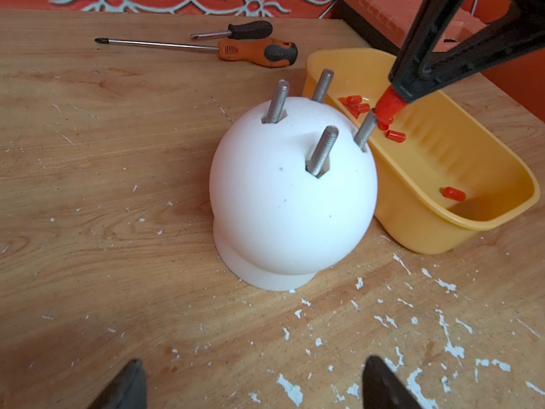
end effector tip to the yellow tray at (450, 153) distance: 15 inches
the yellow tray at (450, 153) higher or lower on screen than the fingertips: higher
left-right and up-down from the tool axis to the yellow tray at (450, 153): right 9 inches, then down 2 inches
